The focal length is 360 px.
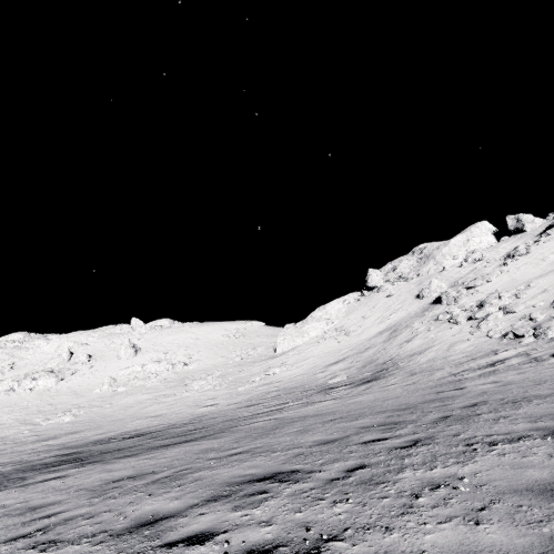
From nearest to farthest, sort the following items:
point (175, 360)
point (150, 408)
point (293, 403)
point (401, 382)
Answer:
point (401, 382), point (293, 403), point (150, 408), point (175, 360)

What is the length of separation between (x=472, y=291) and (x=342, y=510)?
33.5m

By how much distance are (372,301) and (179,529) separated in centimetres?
4739

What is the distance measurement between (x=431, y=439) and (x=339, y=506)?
9.96 feet

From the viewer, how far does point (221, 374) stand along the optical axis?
138 ft

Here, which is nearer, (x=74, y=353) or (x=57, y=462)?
(x=57, y=462)

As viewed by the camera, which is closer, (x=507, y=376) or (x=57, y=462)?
(x=507, y=376)

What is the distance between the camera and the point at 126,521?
475cm

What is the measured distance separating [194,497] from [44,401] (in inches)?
1773

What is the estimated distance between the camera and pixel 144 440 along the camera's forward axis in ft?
57.7

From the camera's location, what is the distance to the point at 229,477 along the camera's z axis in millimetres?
5922

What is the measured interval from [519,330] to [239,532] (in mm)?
21885

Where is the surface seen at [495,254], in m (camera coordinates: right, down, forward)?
(23.69, -2.35, 38.38)

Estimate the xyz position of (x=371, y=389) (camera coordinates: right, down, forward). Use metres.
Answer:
(5.21, 6.21, 19.75)

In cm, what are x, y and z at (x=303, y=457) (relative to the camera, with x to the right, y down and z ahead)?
(47, 322, 638)

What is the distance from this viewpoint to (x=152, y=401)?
36760 mm

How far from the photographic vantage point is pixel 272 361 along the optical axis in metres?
42.9

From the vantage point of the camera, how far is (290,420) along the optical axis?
1395 cm

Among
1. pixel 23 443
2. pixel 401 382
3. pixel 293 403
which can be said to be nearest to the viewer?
pixel 401 382

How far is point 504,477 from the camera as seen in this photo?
3.63 metres

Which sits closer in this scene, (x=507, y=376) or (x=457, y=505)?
(x=457, y=505)

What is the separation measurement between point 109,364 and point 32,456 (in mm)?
32316

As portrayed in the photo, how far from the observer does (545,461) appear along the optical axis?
3.91 m
